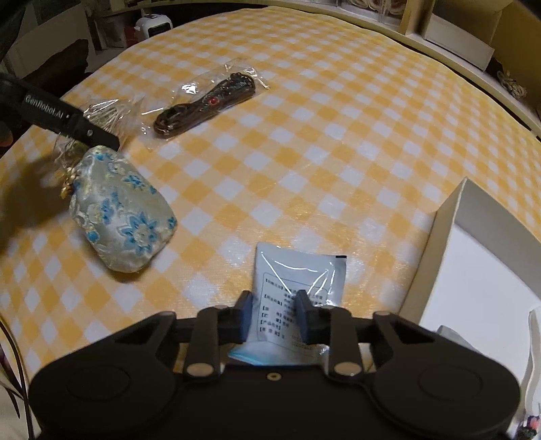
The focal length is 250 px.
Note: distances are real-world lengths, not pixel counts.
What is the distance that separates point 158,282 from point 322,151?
0.594 ft

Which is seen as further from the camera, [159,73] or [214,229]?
[159,73]

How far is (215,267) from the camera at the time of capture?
17.3cm

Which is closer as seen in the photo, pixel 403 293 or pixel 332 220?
pixel 403 293

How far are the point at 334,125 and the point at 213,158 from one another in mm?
127

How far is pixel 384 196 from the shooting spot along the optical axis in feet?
0.679

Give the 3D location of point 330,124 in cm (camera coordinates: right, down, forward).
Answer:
(5.6, -11.4, 23.9)

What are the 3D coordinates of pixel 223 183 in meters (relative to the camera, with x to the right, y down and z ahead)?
(-0.045, -0.043, 0.206)

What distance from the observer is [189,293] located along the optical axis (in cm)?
16.4

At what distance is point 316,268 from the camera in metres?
0.173

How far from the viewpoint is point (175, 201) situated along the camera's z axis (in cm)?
19.6

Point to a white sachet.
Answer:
[299,288]

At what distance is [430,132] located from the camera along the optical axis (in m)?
0.244

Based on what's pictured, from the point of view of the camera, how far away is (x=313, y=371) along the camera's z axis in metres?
0.056

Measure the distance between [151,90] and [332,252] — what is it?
29.3 cm

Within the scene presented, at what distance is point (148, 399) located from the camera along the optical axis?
0.133 ft

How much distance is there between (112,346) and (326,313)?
78mm

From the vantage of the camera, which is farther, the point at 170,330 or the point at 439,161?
the point at 439,161

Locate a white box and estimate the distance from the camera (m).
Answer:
[473, 271], 0.173 m
